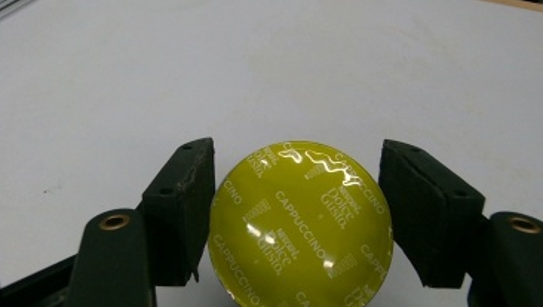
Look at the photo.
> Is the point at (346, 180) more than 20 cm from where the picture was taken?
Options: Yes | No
No
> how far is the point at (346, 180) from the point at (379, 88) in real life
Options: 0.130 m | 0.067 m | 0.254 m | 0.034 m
0.130 m
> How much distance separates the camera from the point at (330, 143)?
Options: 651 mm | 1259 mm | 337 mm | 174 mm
174 mm
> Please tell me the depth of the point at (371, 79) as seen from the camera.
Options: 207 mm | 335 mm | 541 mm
207 mm
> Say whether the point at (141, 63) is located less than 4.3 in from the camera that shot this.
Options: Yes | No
No
